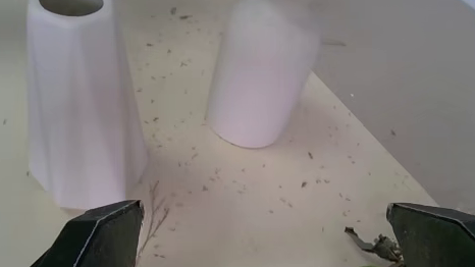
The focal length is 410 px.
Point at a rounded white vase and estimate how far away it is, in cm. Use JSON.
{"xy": [270, 44], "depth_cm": 27.8}
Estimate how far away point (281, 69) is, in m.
0.291
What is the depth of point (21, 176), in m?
0.288
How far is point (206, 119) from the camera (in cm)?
36.7
